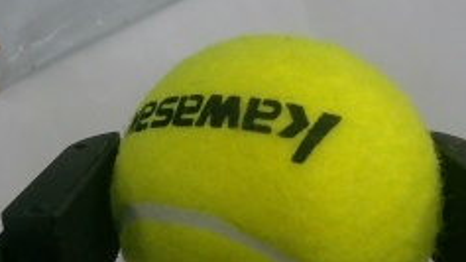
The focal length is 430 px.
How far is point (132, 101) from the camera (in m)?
0.26
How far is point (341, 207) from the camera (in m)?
0.07
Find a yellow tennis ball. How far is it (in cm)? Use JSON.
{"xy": [276, 190], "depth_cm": 6.6}
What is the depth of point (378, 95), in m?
0.08
